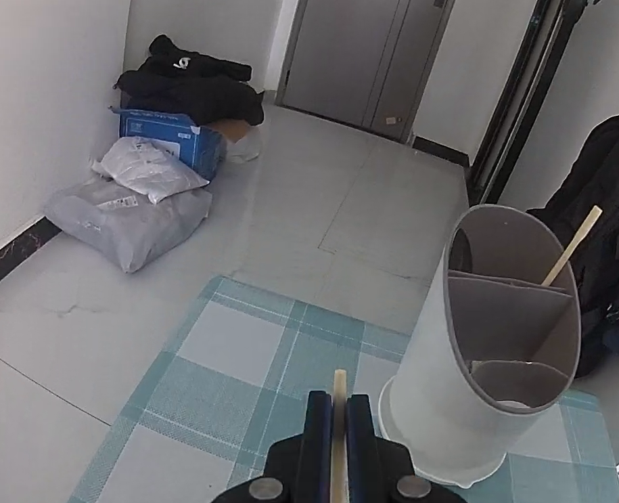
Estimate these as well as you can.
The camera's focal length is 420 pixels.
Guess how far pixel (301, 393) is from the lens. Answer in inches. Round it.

Looks like 12 inches.

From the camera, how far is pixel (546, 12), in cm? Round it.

Maybe 157 centimeters.

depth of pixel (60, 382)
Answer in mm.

It's 688 millimeters away.

